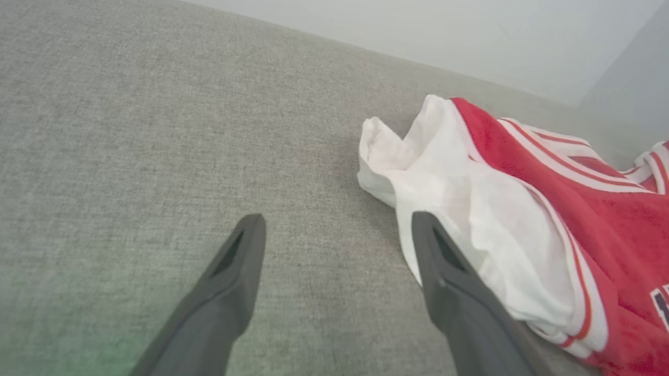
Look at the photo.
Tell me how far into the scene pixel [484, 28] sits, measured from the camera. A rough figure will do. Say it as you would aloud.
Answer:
forty-nine centimetres
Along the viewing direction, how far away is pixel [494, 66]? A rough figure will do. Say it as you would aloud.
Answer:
fifty-four centimetres
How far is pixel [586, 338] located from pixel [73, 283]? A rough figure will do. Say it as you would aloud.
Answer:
eighteen centimetres
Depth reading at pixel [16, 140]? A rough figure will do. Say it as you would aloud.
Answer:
fourteen centimetres
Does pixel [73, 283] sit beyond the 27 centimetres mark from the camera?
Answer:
no
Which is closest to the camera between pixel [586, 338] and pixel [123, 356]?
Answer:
pixel [123, 356]
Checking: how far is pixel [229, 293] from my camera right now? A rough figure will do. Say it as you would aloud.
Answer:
eight centimetres
